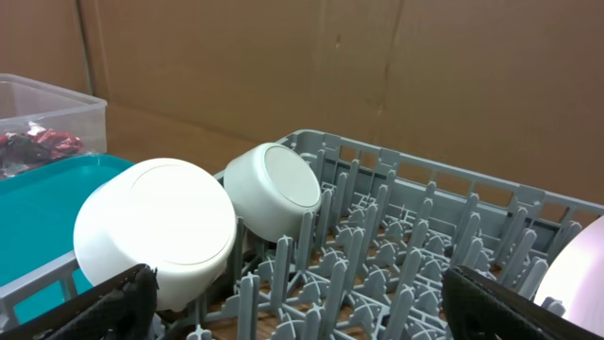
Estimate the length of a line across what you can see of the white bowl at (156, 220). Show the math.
Real size ≈ 11.0 cm
Edges: (85, 201), (226, 256)
Size in pixels = √((226 − 85)² + (256 − 201)²) = 151 px
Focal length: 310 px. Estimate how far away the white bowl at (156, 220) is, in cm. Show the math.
Depth = focal length × real size ÷ size in pixels = 310 × 11.0 ÷ 151 = 22.6 cm
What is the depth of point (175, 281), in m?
0.202
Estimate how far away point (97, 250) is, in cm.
19.6
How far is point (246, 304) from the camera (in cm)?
21.3
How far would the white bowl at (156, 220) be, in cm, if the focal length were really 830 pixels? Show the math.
Depth = focal length × real size ÷ size in pixels = 830 × 11.0 ÷ 151 = 60.5 cm
